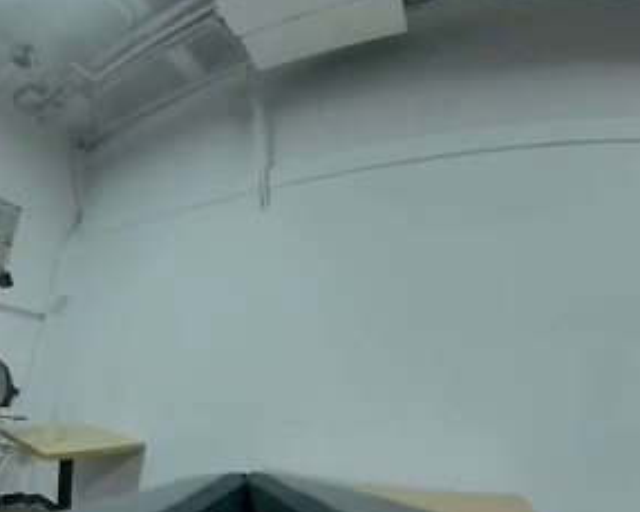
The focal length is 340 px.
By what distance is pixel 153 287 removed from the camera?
165.3 centimetres

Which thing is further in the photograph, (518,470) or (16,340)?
(16,340)

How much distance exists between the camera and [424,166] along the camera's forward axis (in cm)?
143.5

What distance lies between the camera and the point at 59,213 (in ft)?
6.593

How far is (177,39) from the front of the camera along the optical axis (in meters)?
1.689

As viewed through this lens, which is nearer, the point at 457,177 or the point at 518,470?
the point at 518,470

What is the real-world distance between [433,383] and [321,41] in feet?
5.238

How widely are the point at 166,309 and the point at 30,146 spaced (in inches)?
65.89

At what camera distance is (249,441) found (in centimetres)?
119.7

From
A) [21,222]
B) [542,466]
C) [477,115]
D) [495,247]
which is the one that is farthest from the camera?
[21,222]

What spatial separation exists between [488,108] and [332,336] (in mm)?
1211

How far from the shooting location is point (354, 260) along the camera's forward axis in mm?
1367

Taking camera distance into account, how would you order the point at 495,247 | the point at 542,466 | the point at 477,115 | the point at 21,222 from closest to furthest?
the point at 542,466
the point at 495,247
the point at 477,115
the point at 21,222

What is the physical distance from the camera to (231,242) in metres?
1.591

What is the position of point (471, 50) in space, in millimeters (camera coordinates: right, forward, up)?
(782, 1614, 1045)

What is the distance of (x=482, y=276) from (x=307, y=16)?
1.342 m

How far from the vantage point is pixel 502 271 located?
118.3 centimetres

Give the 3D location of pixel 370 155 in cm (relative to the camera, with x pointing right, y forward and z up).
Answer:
(22.9, 153.3, 44.9)

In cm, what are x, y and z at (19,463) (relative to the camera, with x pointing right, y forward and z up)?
(-189.3, 135.2, -128.8)

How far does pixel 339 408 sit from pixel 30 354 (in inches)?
79.10

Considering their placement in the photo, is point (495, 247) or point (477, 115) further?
point (477, 115)

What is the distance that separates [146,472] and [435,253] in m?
1.620

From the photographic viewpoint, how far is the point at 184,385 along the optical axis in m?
1.379
